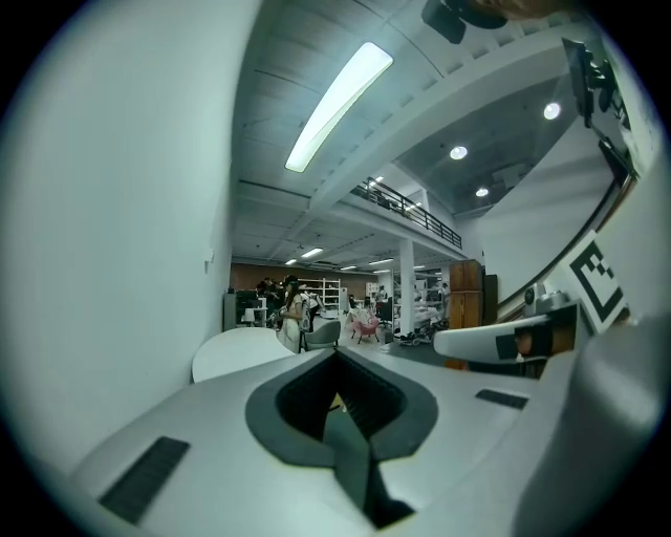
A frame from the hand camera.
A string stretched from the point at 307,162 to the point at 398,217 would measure 2.75 metres.
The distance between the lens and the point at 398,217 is 3.36 metres.
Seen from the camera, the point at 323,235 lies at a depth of 4.21 metres.
